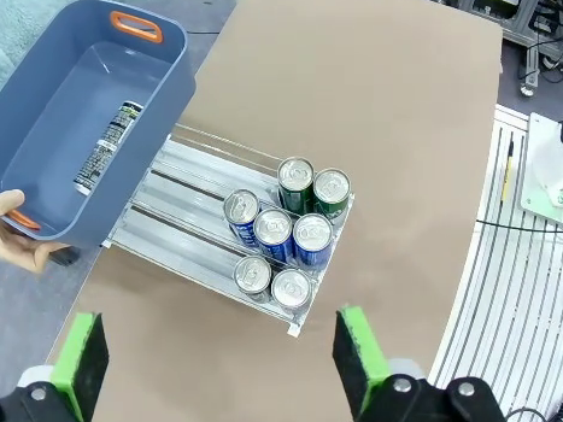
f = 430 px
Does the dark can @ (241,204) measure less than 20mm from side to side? nope
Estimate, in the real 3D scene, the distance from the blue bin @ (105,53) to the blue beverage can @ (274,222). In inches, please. roughly 13.1in
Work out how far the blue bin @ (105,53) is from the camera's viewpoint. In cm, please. roughly 58.1cm
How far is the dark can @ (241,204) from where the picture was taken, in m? roughly 0.593m
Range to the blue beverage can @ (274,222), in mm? roughly 572mm
